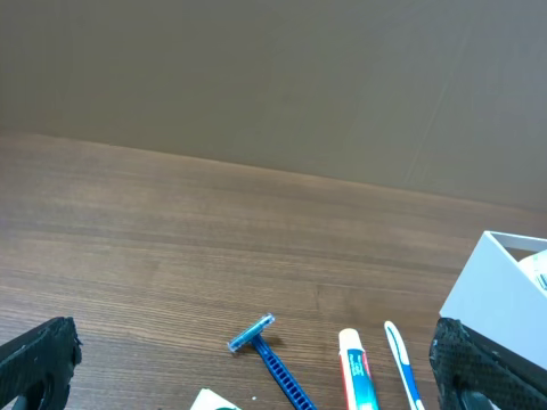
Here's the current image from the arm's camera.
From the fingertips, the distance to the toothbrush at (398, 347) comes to 26 centimeters.
